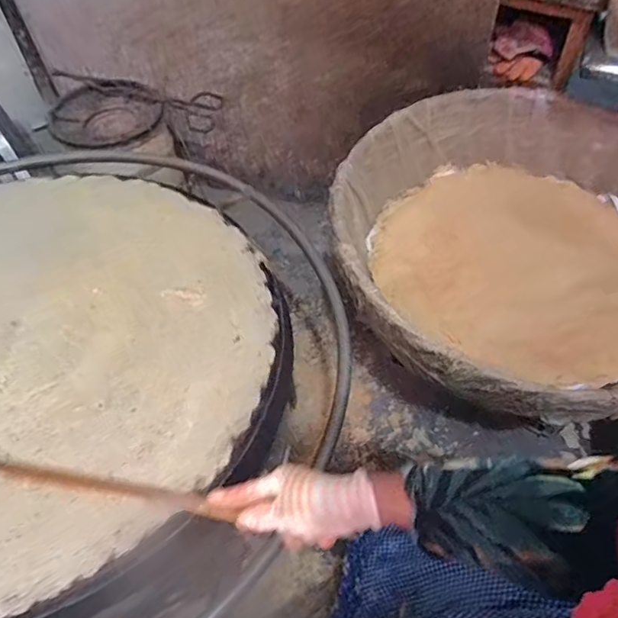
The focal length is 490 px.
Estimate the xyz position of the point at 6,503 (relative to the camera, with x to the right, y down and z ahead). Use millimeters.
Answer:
(-309, 203, 524)

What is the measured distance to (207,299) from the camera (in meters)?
0.677

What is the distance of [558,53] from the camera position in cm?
112.4

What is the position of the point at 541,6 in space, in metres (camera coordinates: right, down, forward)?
(0.502, -0.645, 1.054)

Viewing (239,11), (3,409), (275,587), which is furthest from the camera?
(239,11)

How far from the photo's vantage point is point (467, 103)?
3.718 ft

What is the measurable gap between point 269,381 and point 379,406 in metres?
0.602

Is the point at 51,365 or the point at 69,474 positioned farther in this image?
the point at 51,365

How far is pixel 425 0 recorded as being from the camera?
3.570 feet

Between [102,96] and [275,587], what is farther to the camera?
[102,96]

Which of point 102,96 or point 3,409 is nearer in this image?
point 3,409

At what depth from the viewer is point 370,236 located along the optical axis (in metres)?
1.054

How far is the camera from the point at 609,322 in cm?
87.4

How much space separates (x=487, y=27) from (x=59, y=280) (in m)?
0.996

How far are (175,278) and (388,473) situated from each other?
2.085ft

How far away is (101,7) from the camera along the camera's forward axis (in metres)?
1.319

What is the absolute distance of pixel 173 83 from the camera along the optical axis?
4.644ft

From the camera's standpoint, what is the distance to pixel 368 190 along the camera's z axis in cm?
106.1

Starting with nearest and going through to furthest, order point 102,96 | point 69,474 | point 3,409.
point 69,474, point 3,409, point 102,96

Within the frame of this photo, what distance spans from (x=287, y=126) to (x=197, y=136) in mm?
289

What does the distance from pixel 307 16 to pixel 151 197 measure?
67.4 centimetres

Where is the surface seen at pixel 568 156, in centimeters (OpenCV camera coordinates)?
(62.1, -36.3, 113.6)

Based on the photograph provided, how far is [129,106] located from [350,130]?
0.565m
